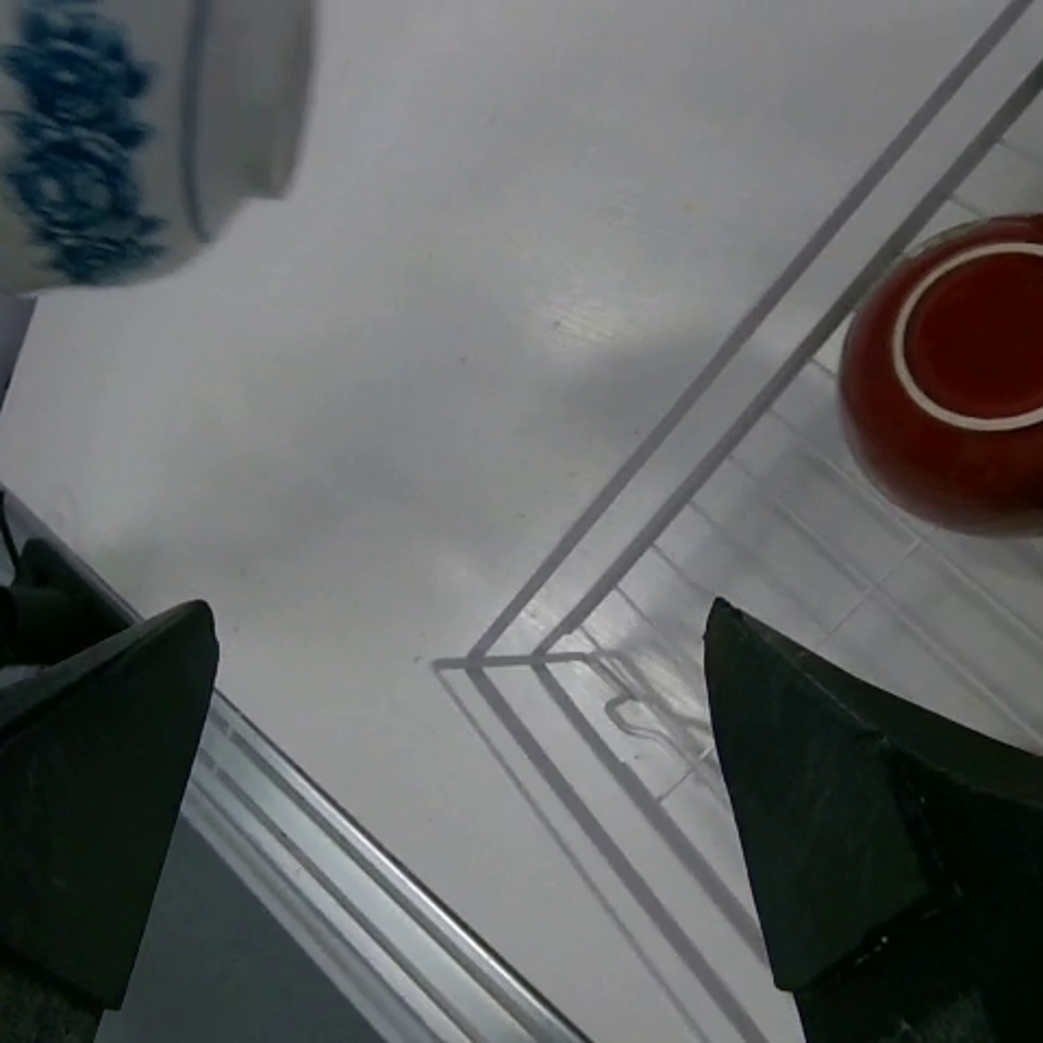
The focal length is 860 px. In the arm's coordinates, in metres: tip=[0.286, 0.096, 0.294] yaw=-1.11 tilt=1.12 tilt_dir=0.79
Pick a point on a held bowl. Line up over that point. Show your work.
Held bowl: at (103, 120)
Going straight down, the gripper lands at: (834, 636)
Error right in the picture: about -0.054 m
Error up in the picture: about 0.095 m
Picture right, in the arm's axes = (cos(yaw), sin(yaw)) = (cos(-1.11), sin(-1.11)) = (0.445, -0.896)
Picture up, in the arm's axes = (-sin(yaw), cos(yaw)) = (0.896, 0.445)
Move = error right * picture right + error up * picture up = -0.054 * (0.445, -0.896) + 0.095 * (0.896, 0.445) = (0.061, 0.091) m
Target = tip + move = (0.286, 0.096) + (0.061, 0.091) = (0.347, 0.187) m
Length of the move = sqrt(0.061^2 + 0.091^2) = 0.110 m
Lined up to begin with (within 0.02 m)? 0.110 >= 0.02, so no
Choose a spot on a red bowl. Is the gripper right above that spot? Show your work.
Red bowl: at (991, 359)
Going straight down, the gripper lands at: (834, 636)
Error right in the picture: about 0.076 m
Error up in the picture: about 0.083 m
Picture right, in the arm's axes = (cos(yaw), sin(yaw)) = (cos(-1.11), sin(-1.11)) = (0.445, -0.896)
Picture up, in the arm's axes = (-sin(yaw), cos(yaw)) = (0.896, 0.445)
Move = error right * picture right + error up * picture up = 0.076 * (0.445, -0.896) + 0.083 * (0.896, 0.445) = (0.108, -0.031) m
Target = tip + move = (0.286, 0.096) + (0.108, -0.031) = (0.394, 0.065) m
Length of the move = sqrt(0.108^2 + (-0.031)^2) = 0.112 m
Lined up (within 0.02 m)? 0.112 >= 0.02, so no
